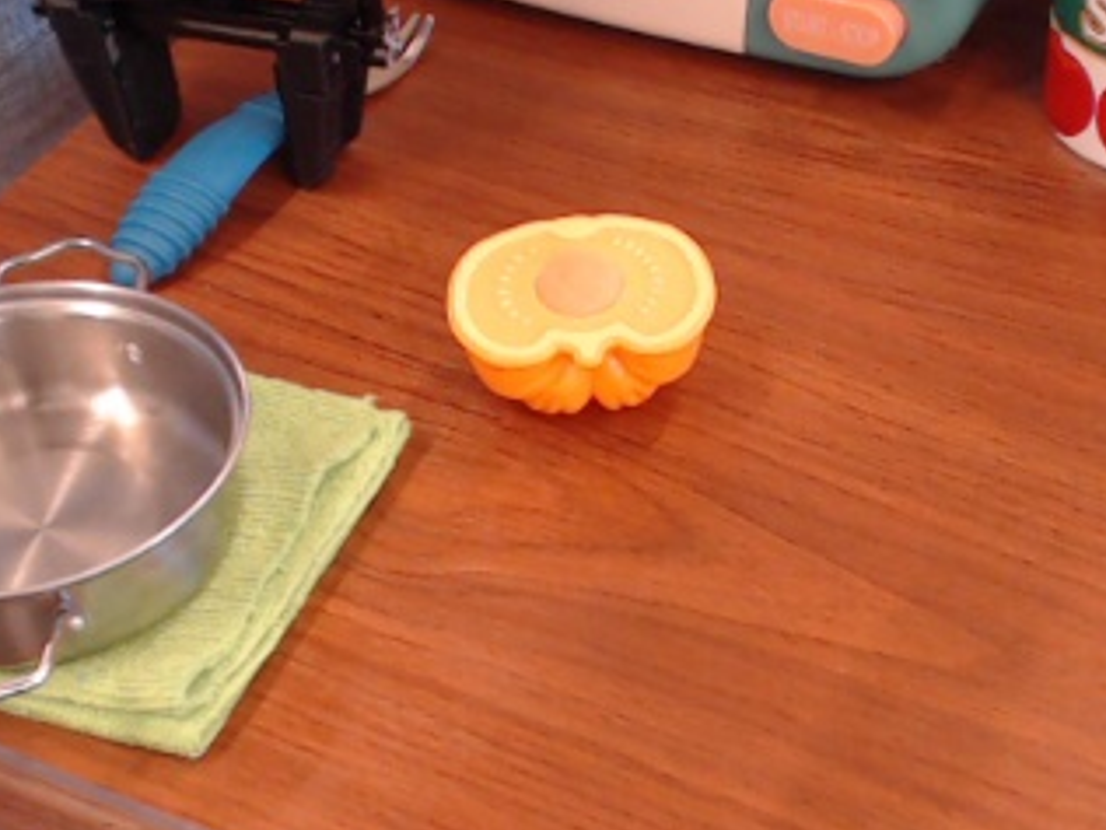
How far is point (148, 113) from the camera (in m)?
0.59
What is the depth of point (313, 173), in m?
0.57
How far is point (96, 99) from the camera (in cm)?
57.2
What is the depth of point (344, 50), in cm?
54.6
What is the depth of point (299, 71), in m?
0.54
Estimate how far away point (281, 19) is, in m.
0.55
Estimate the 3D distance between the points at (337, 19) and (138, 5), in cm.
5.8
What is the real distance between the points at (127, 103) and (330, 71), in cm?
7.0
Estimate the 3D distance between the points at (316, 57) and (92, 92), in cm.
7.3
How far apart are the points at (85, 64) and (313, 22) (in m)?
0.07
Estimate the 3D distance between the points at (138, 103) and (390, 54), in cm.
8.1
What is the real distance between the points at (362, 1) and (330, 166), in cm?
4.9
